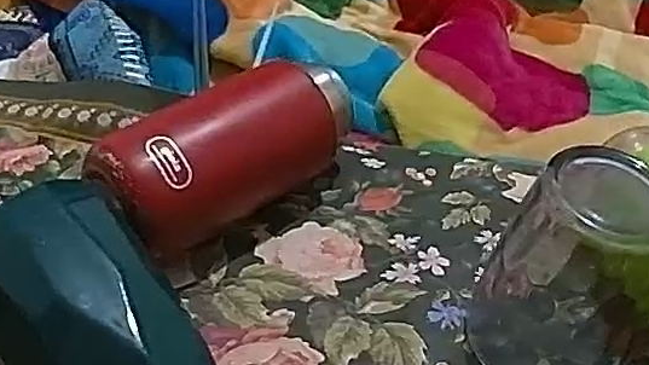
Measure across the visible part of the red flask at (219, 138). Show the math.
Real size ≈ 5.8 cm
Opposite edges: (195, 93), (259, 209)
Size in the image = √((259 − 195)² + (209 − 93)²) = 132 px
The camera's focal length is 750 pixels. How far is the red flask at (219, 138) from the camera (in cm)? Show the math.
Distance = focal length × real size ÷ size in the image = 750 × 5.8 ÷ 132 = 33.0 cm
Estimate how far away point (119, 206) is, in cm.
28.9
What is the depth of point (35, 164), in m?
0.505
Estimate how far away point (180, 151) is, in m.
0.298
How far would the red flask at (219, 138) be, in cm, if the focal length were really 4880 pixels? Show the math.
Distance = focal length × real size ÷ size in the image = 4880 × 5.8 ÷ 132 = 214.4 cm
